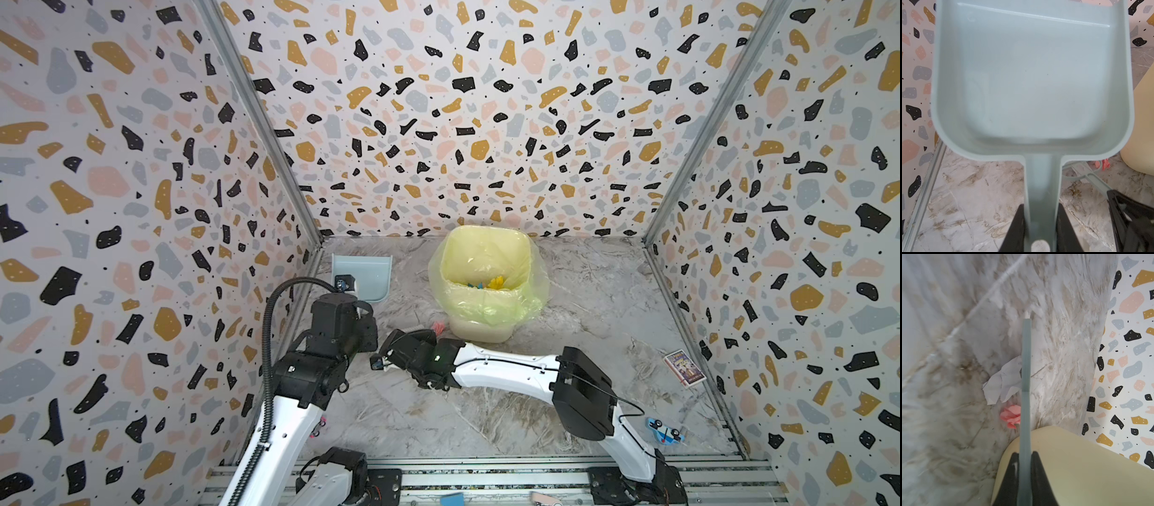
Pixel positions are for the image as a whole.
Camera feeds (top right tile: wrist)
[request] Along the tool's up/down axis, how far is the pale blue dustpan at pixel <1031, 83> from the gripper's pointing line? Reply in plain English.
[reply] Move 2.8 inches up.
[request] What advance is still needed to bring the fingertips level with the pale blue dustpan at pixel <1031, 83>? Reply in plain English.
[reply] Estimated 2.0 inches.
